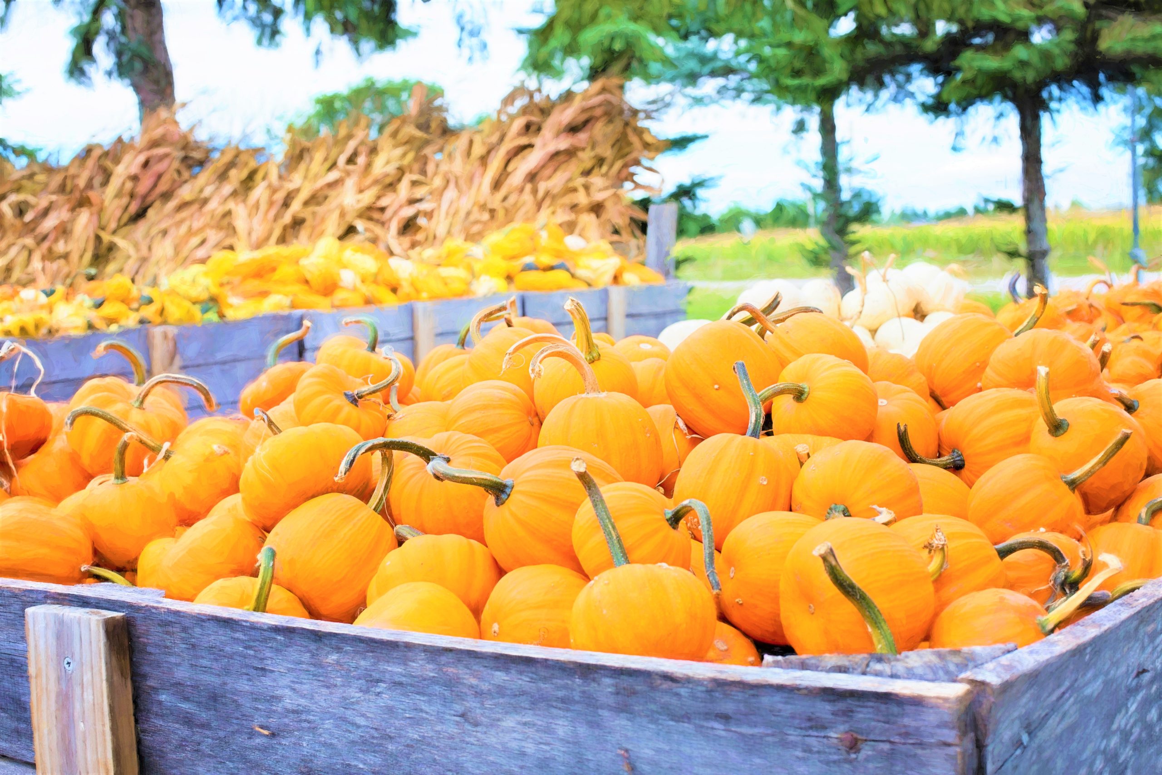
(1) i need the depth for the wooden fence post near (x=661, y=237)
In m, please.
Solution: 4.02
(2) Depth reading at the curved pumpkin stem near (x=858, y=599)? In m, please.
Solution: 1.29
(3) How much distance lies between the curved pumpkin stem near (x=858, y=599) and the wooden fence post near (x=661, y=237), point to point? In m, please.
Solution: 2.80
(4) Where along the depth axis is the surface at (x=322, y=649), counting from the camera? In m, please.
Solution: 1.33
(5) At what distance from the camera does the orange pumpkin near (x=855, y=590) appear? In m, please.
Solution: 1.29
